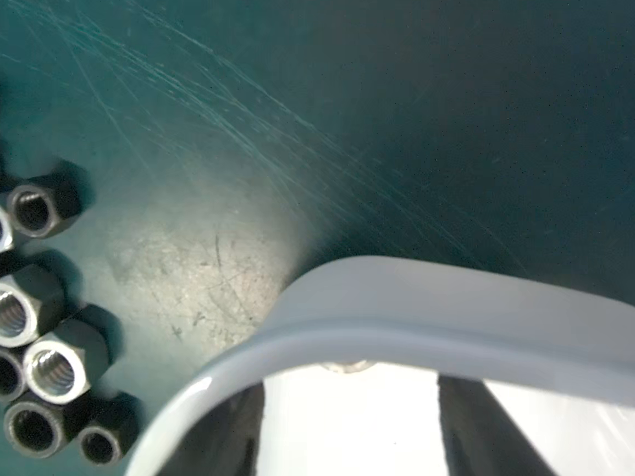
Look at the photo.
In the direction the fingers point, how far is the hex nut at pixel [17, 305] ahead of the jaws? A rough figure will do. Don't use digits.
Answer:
Thirty-eight millimetres.
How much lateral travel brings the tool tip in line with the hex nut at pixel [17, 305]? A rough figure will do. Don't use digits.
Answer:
Left by one hundred seventeen millimetres.
